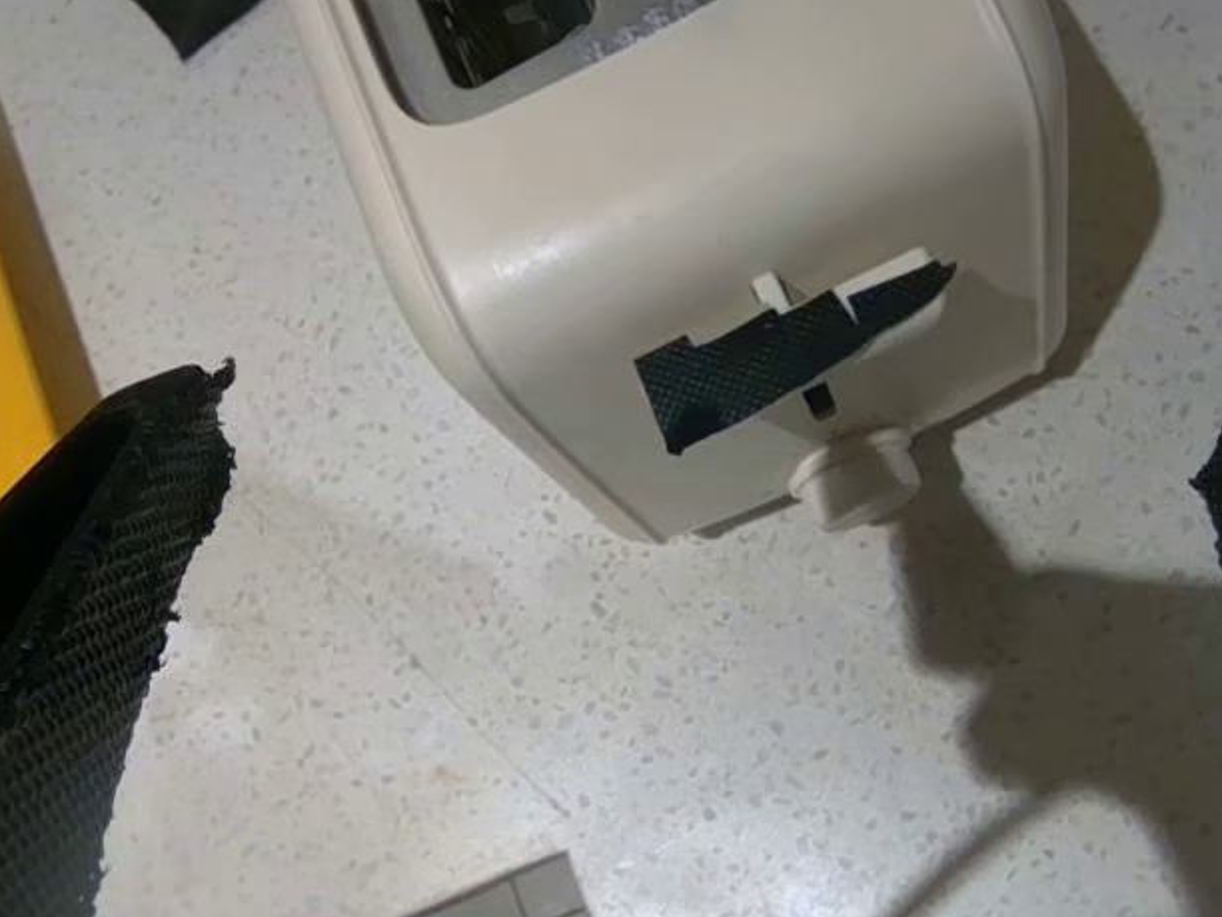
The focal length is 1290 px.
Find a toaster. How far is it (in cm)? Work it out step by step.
Location: (709, 180)
Endpoints: (344, 154), (1065, 154)
Span in pixels = 1065 - 344 = 721 px
Actual span ≈ 13.2 cm
Distance = focal length * actual span / span in pixels = 1290 * 13.2 / 721 = 23.6 cm
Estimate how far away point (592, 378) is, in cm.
24.1
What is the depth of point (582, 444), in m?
0.265
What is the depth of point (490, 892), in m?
0.375
